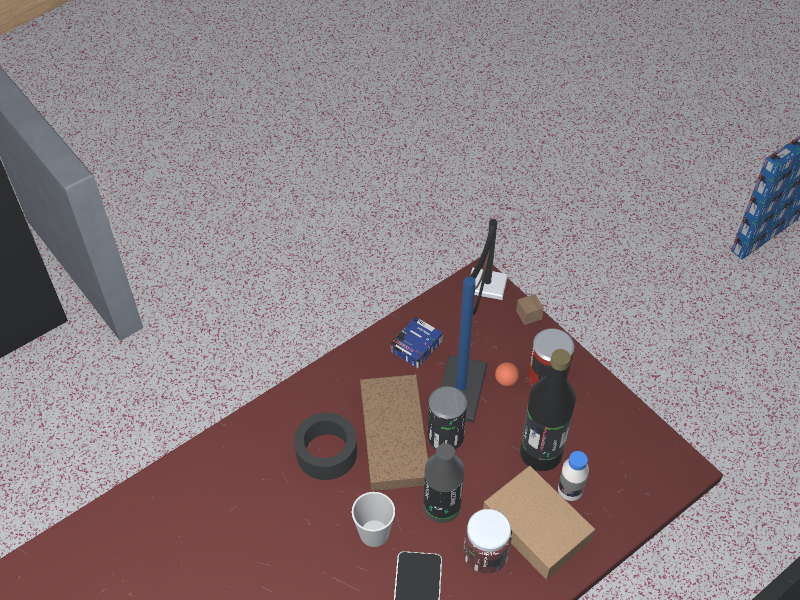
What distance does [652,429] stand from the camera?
1.929m

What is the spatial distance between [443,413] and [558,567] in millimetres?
317

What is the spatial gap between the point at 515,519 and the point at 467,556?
10.2cm

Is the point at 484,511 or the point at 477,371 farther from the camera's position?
the point at 477,371

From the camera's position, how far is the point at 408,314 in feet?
6.859

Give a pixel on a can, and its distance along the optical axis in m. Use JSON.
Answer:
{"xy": [446, 417], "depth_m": 1.806}

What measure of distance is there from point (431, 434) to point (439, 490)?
0.167 meters

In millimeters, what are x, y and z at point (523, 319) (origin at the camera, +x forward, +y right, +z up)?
(2069, 241, -38)

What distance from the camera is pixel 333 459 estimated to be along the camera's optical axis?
1838 millimetres

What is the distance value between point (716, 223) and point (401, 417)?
1530 mm

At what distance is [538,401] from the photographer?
1.732m

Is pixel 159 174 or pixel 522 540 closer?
pixel 522 540

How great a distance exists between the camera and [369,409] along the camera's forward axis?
6.295 feet

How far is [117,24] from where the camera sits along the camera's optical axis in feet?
11.885

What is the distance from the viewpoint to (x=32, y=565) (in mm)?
1771

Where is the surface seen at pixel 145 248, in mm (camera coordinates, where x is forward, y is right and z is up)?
(3005, -722, 146)

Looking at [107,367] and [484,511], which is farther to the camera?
[107,367]

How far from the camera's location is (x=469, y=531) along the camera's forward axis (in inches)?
67.01
